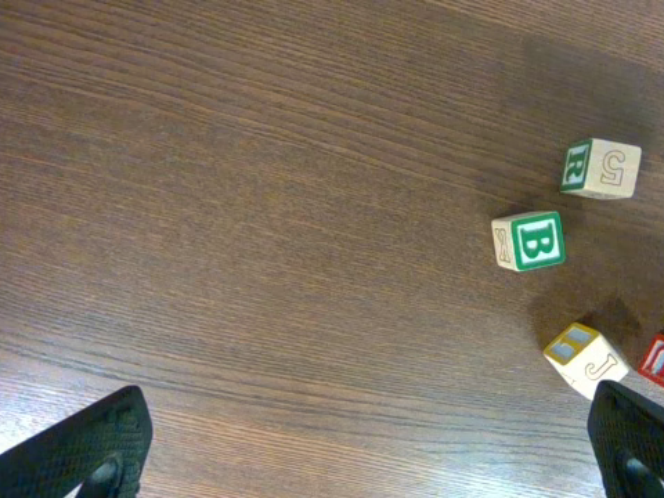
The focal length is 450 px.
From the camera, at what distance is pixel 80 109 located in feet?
0.90

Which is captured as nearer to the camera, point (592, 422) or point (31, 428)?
point (592, 422)

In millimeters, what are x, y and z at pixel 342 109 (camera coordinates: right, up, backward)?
(7, 84, -273)

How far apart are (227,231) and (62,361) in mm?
127

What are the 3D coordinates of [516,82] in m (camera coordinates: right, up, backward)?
(0.115, 0.104, -0.270)

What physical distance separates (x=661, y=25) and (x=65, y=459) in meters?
0.36

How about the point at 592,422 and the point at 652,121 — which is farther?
the point at 652,121

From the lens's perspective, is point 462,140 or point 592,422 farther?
point 462,140

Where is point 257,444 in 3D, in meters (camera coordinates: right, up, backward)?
(-0.046, -0.124, -0.287)

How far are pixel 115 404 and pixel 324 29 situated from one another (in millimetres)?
246

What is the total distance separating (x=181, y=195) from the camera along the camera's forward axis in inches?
10.93

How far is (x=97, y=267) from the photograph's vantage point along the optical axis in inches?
11.06

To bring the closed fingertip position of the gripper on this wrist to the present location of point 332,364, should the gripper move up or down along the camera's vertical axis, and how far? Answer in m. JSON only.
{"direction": "down", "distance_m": 0.039}

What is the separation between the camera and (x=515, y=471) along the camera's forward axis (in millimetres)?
287

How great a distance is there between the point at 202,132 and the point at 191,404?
0.17 m

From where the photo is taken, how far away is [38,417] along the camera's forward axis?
0.29m

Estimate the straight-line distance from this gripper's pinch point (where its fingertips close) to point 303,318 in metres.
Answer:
0.19

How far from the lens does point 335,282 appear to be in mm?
280

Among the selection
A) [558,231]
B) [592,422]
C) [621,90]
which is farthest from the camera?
[621,90]

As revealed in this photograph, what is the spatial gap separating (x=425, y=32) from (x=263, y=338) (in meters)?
0.21

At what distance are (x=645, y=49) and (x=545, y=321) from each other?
186 mm

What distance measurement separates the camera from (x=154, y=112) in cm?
27.5

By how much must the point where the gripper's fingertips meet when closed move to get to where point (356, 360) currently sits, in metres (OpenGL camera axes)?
(0.008, -0.036, -0.188)

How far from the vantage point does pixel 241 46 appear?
272 millimetres

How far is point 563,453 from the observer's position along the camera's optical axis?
0.29 metres

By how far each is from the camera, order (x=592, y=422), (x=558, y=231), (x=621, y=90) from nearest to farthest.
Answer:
(x=592, y=422), (x=558, y=231), (x=621, y=90)

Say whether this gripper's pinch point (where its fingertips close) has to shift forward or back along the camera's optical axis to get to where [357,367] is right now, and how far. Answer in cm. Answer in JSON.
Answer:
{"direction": "forward", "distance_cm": 18.8}
